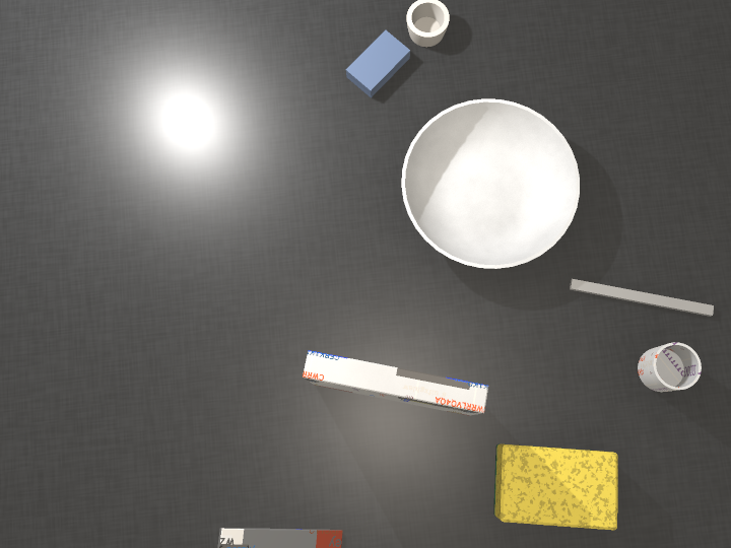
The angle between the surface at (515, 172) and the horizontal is 0°.
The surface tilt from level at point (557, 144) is 59°.
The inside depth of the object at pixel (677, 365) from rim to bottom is 1 inch.
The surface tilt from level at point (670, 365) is 0°.
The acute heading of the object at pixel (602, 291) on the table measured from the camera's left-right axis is 11°.
